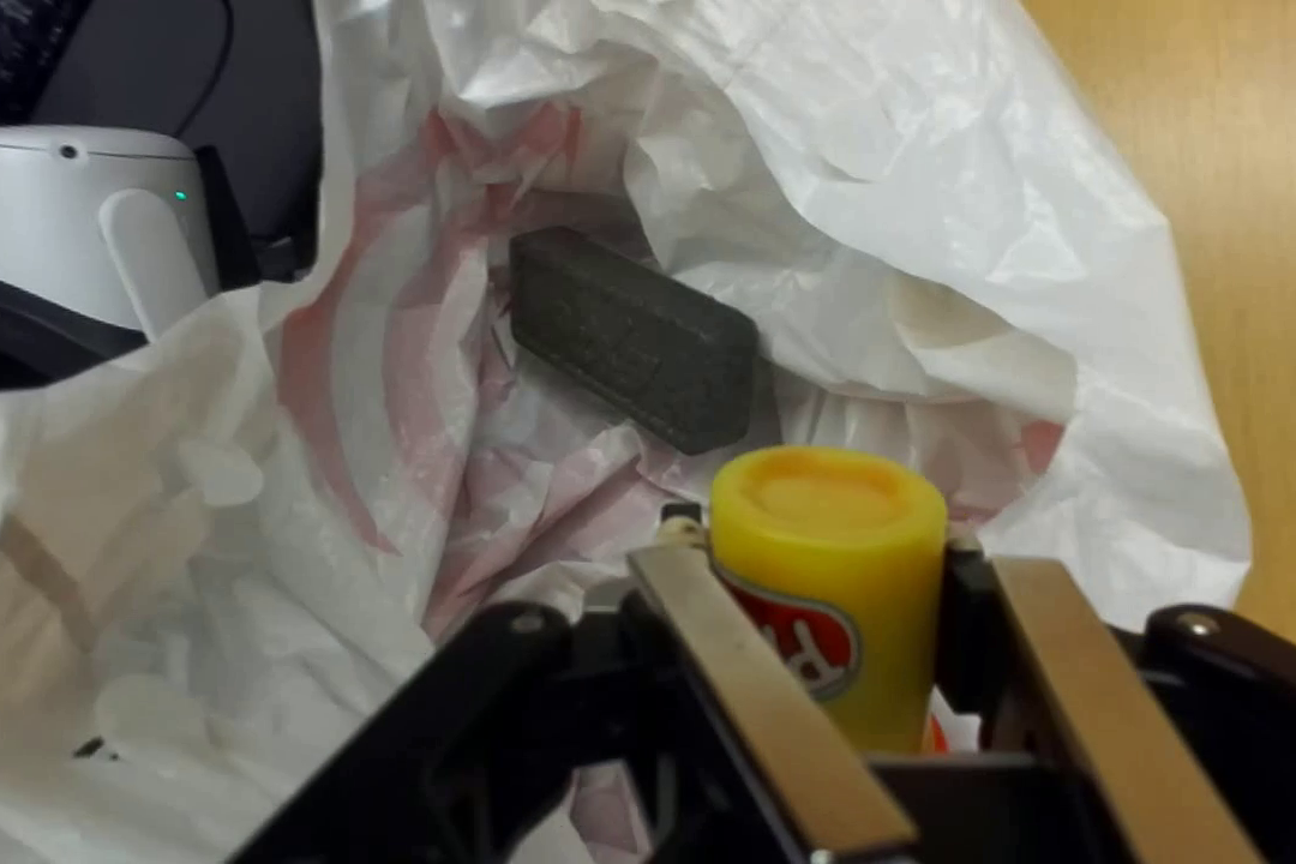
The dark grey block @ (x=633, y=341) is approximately 6 cm in width.
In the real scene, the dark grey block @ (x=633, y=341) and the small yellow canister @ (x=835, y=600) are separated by 21 cm, point to point.
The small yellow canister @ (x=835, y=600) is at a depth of 13 cm.
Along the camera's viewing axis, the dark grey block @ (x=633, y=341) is 33 cm out.
